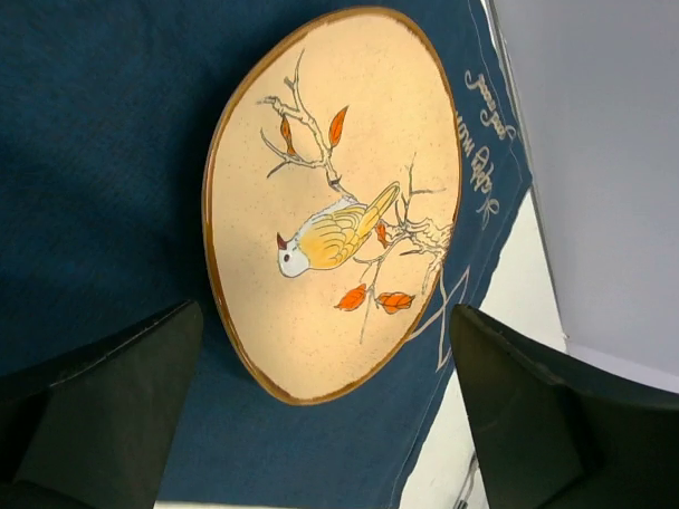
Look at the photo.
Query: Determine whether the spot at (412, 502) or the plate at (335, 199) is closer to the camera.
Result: the plate at (335, 199)
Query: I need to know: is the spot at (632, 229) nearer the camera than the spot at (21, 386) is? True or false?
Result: false
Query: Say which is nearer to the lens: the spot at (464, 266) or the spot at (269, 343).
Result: the spot at (269, 343)
